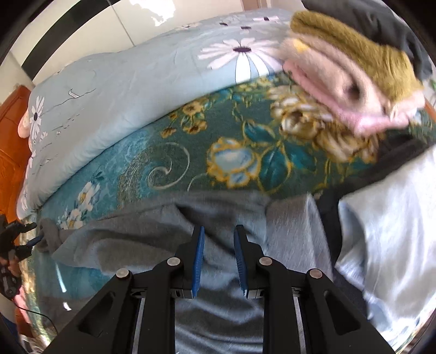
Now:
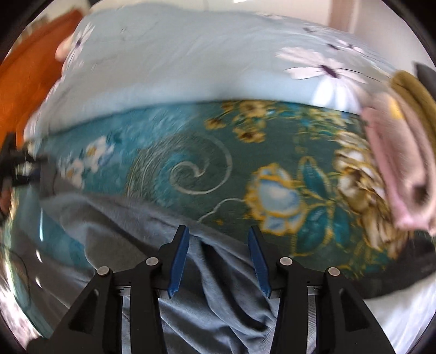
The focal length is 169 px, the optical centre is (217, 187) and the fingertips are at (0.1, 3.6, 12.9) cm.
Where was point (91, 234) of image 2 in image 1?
[101, 250]
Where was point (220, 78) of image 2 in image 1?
[160, 96]
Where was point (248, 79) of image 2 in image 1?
[181, 87]
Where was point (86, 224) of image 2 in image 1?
[95, 246]
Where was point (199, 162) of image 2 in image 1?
[165, 163]
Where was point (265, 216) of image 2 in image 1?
[228, 176]
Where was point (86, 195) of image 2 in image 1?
[88, 224]
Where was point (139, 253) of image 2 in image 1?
[143, 245]
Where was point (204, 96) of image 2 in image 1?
[153, 115]
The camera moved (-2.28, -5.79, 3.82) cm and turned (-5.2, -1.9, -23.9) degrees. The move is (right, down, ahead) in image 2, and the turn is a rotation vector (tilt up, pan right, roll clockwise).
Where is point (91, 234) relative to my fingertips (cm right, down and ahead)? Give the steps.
Match in image 1: (101, 250)
Lens distortion: too large to triangulate
Depth by eye ≈ 15.7 cm
Right of the camera ≈ -15.3 cm
Down from the camera ≈ 5.6 cm
Offset = (right, down, depth) - fingertips = (-15.3, 5.6, 15.7) - (0.1, 3.6, 12.9) = (-15.4, 2.0, 2.8) cm
Between the fingers? no
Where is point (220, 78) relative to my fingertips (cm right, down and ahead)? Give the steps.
Match in image 1: (160, 96)
Lens distortion: too large to triangulate
Depth by eye ≈ 23.1 cm
Right of the camera ≈ 0.3 cm
Down from the camera ≈ -17.9 cm
Offset = (right, down, depth) - fingertips = (0.3, -17.9, 23.1) - (0.1, 3.6, 12.9) = (0.2, -21.5, 10.2) cm
Between the fingers? no
